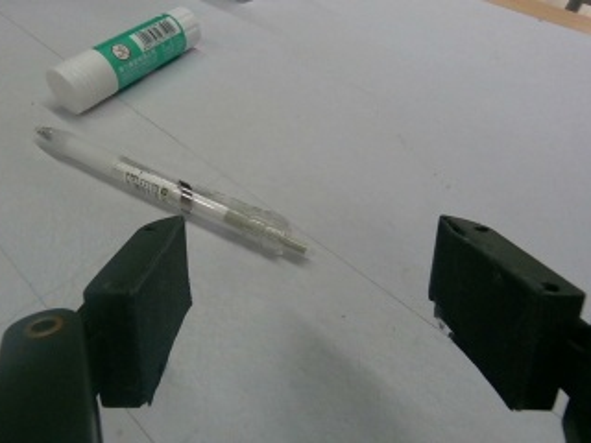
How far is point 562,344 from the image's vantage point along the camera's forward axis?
2.79 inches

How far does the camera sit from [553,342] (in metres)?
0.071

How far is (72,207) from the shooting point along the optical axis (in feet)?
0.563

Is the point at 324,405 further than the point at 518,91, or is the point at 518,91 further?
the point at 518,91

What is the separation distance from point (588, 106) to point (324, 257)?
20.8 centimetres

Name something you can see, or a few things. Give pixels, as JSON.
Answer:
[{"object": "clear pen", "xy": [168, 191]}]

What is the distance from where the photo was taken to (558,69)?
28.0 cm

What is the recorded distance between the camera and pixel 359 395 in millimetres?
132

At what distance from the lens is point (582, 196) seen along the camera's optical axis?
7.94 inches

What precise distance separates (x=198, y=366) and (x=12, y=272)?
84mm

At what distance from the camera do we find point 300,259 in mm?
164

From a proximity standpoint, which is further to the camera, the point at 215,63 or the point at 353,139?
the point at 215,63

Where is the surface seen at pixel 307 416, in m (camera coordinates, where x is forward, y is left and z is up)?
(0.126, -0.004, -0.061)

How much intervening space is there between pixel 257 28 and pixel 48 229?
20.4cm

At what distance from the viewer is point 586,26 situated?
37.0 centimetres

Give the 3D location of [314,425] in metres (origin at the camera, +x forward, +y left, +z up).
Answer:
(0.125, -0.006, -0.063)

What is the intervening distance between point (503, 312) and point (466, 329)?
0.045ft

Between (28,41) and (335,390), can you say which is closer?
(335,390)
